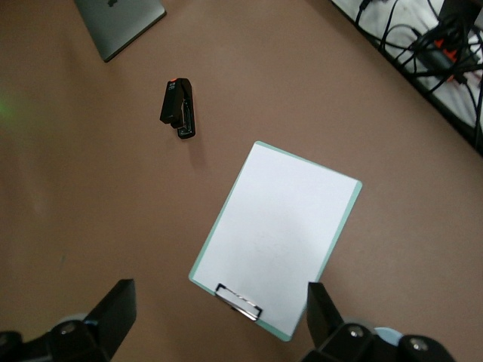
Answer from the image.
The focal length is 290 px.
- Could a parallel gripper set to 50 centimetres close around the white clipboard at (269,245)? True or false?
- True
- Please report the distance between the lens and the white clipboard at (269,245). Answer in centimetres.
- Approx. 54 centimetres
